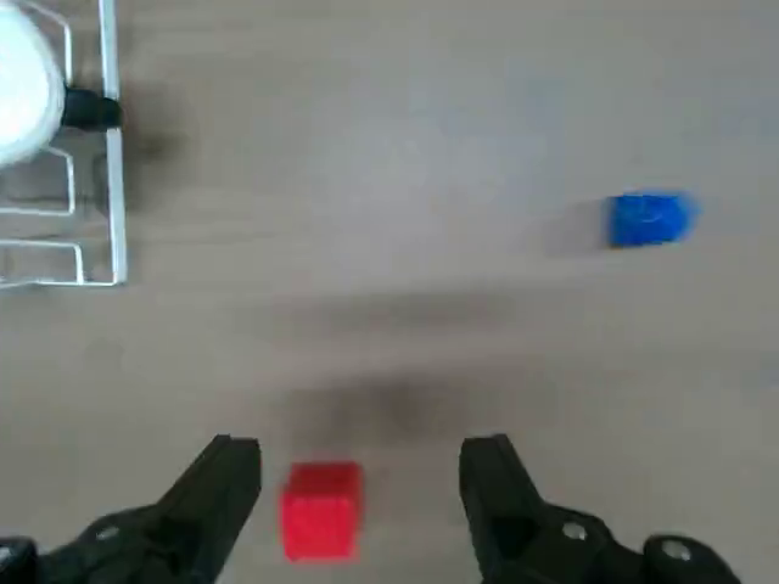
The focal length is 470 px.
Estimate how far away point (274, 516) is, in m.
0.374
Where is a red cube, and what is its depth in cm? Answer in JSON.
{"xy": [319, 509], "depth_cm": 30.8}
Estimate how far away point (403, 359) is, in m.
0.351
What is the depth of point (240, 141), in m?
0.334
